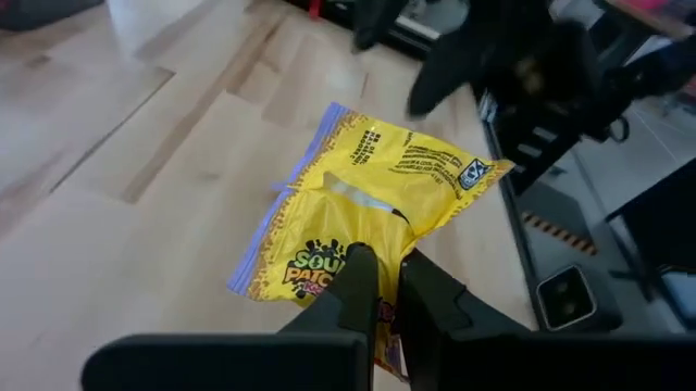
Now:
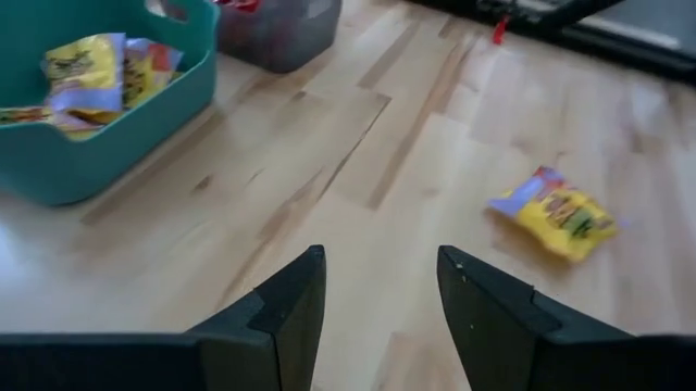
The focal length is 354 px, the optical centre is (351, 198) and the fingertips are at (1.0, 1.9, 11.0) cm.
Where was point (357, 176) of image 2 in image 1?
[113, 162]
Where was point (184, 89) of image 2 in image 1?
out of view
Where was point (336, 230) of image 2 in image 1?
[72, 230]
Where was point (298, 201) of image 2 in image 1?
[15, 197]
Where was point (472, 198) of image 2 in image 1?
[255, 182]
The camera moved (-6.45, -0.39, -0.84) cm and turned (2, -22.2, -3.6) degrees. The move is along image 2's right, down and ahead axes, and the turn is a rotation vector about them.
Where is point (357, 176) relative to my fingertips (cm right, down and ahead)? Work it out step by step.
Same point in image 1: (113, 162)
Lens distortion: small
Without the rotation = (113, 162) rotated by (-2, 22.2, 3.6) degrees = (280, 170)
Parallax in x = 280 − 357 = -77 px
Pixels from centre = 280 − 351 = -71 px
Depth = (focal length × move right − pixels from centre × move ahead) ÷ parallax = (354 × (-6.45) − (-71) × (-0.84)) ÷ (-77) = (-2283.3 − 59.64) ÷ (-77) = -2342.94 ÷ (-77) = 30.4 cm
Right of the camera = (x − centre x) × depth ÷ focal length = (357 − 351) × 30.4 ÷ 354 = 0.5 cm
Down from the camera = (y − centre y) × depth ÷ focal length = (176 − 198) × 30.4 ÷ 354 = -1.9 cm
From the fingertips = (right, down, depth) − fingertips = (0.5, -1.9, 30.4) − (1.0, 1.9, 11.0) = (-0.5, -3.8, 19.4) cm
Would the fingertips close on that exact spot? no
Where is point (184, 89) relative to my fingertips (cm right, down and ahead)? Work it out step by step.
Same point in image 1: out of view, so can't triangulate
Depth by eye ≈ 28.1 cm
Right of the camera ≈ -13.4 cm
Down from the camera ≈ -8.8 cm
From the fingertips = (right, down, depth) − fingertips = (-13.4, -8.8, 28.1) − (1.0, 1.9, 11.0) = (-14.4, -10.7, 17.1) cm
Would the fingertips close on that exact spot? no
